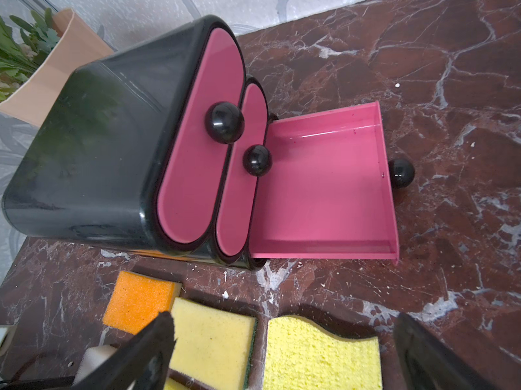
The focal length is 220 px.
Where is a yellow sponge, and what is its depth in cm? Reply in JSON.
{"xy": [313, 359], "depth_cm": 20.9}
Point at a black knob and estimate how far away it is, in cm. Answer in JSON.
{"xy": [224, 115], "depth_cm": 16.6}
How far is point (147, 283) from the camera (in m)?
0.32
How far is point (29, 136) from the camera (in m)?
0.56
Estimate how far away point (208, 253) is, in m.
0.18
